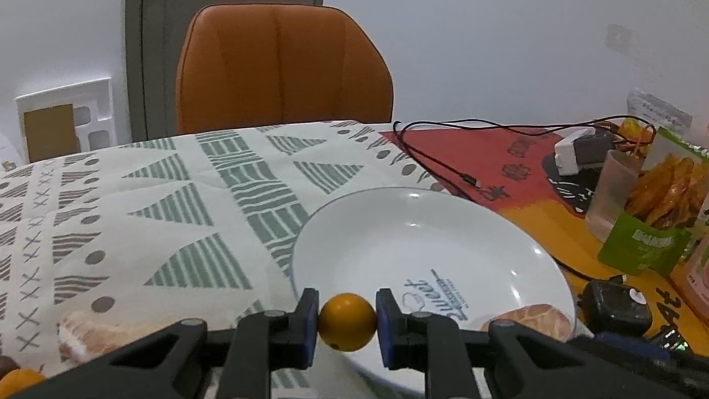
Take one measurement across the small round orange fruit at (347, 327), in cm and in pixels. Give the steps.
Physical size ~ 2.1 cm
Opposite edges: (347, 293), (347, 352)
Size in the image = 352 - 293 = 59 px
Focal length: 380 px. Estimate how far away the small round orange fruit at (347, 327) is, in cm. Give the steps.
Distance from the camera = focal length * physical size / size in the image = 380 * 2.1 / 59 = 13.5 cm
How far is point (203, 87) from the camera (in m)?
0.57
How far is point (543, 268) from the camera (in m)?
0.26
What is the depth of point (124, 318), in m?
0.20
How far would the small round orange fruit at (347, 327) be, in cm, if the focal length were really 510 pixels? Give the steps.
Distance from the camera = focal length * physical size / size in the image = 510 * 2.1 / 59 = 18.2 cm
